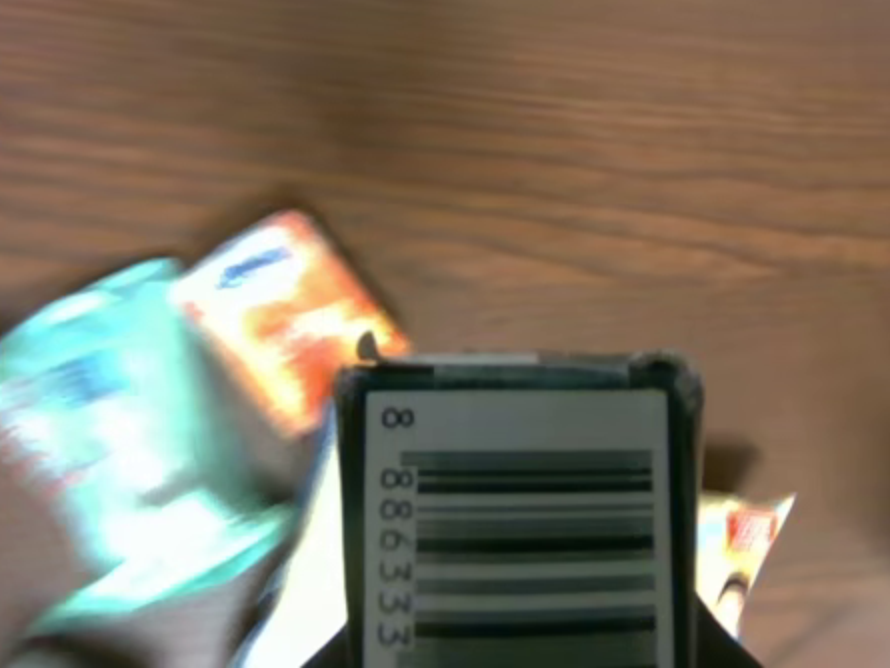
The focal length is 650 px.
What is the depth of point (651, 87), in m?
0.328
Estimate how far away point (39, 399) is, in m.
0.212
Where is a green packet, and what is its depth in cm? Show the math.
Location: (81, 399)
Endpoints: (39, 312), (173, 596)
Apparent size = √((173 − 39)² + (596 − 312)²) = 314 px
Actual size ≈ 11.0 cm
Depth = focal length × actual size ÷ apparent size = 650 × 11.0 ÷ 314 = 22.8 cm
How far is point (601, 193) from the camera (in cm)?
31.6
